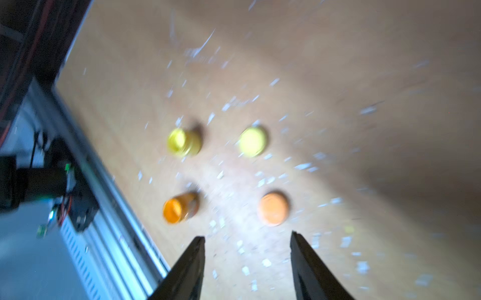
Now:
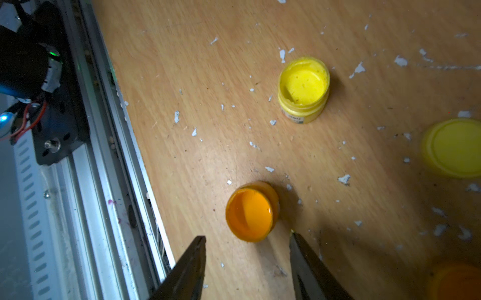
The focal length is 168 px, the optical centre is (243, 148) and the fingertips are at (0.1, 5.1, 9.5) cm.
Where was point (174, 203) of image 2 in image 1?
[152, 223]
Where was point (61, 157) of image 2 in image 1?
[88, 224]
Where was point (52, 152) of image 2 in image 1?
[82, 223]
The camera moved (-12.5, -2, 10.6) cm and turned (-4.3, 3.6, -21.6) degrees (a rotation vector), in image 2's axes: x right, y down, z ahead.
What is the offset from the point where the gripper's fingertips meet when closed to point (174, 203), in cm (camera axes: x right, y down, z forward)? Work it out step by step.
Match in image 1: (152, 223)
Lens distortion: small
Without the rotation = (152, 223) rotated by (4.3, -3.6, 21.6) degrees = (121, 170)
Shift in x = 121 - 174 = -53 px
Pixels from centre = 121 - 243 = -122 px
Depth = (focal length * move right - pixels from centre * move ahead) / shift = (168 * (-12.5) - (-122) * 10.6) / (-53) = (-2100 - (-1293.2)) / (-53) = -806.8 / (-53) = 15.2 cm
Right of the camera: about -6.3 cm
Down from the camera: about 4.7 cm
Offset = (right, down, depth) - fingertips = (-6.3, 4.7, 15.2) - (0.1, 5.1, 9.5) = (-6.4, -0.4, 5.7) cm
Between the fingers? no
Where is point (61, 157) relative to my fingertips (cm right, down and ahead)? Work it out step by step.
Match in image 1: (88, 224)
Lens distortion: small, but non-square pixels can throw off triangulation
Estimated depth: about 19.4 cm
Right of the camera = (x - centre x) * depth / focal length = (61 - 243) * 19.4 / 168 = -21.0 cm
Down from the camera = (y - centre y) * depth / focal length = (157 - 148) * 19.4 / 168 = 1.0 cm
Offset = (right, down, depth) - fingertips = (-21.0, 1.0, 19.4) - (0.1, 5.1, 9.5) = (-21.1, -4.1, 9.9) cm
Between the fingers? no
